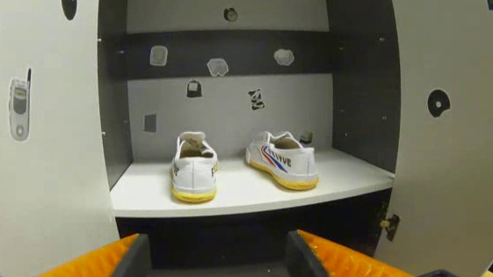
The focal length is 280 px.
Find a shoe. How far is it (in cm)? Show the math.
Location: (187, 187)
Endpoints: (172, 166), (218, 168)
Span in the image = √((218 - 172)² + (168 - 166)²) = 46 px
Real span ≈ 6.6 cm
Depth = focal length × real span / span in the image = 280 × 6.6 / 46 = 40.2 cm
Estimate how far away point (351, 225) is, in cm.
50.2
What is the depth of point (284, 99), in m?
0.639
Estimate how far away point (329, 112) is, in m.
0.652
